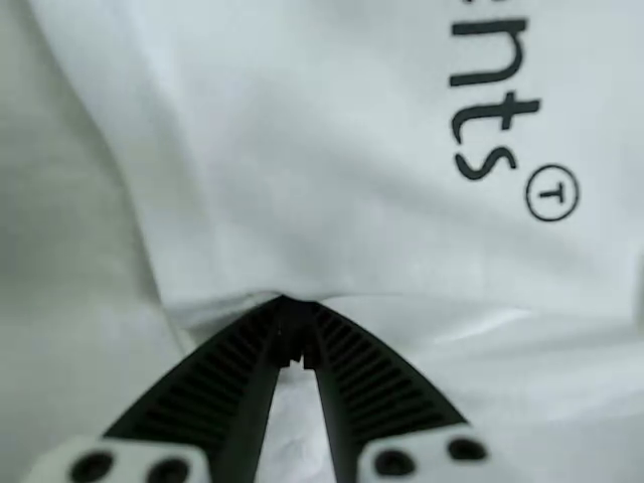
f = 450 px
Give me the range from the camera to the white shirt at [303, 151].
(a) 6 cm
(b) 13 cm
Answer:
b
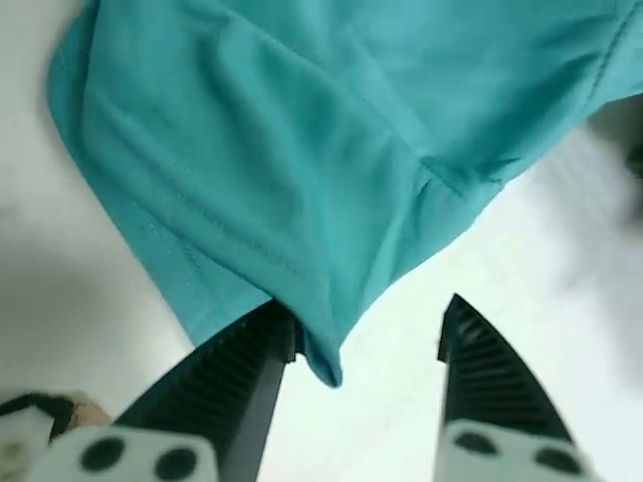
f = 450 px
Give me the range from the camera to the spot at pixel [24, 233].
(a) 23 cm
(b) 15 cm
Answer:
b
